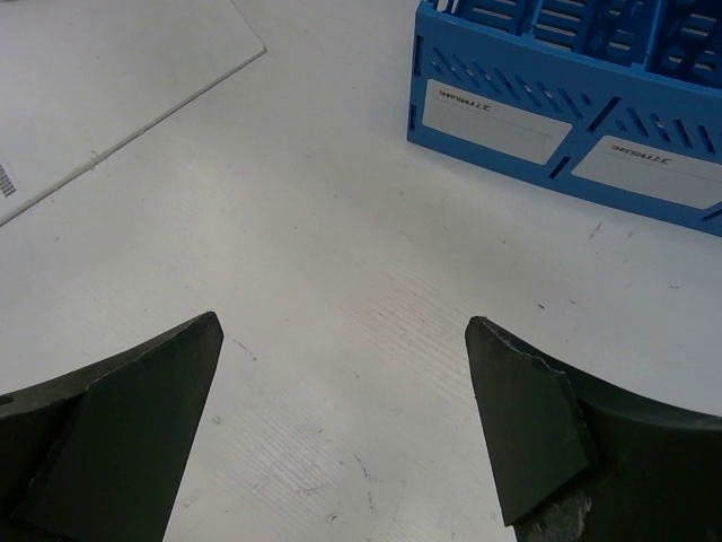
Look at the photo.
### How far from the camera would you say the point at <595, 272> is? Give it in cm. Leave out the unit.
30.6

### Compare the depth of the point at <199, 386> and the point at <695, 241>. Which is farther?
point at <695, 241>

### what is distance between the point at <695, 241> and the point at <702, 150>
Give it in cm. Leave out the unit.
10.4

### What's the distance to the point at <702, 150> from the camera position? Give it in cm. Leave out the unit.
22.8

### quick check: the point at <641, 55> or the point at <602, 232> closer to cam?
point at <641, 55>

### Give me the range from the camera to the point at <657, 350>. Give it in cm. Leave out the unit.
29.3

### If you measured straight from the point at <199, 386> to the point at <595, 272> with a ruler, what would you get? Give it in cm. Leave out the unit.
27.6

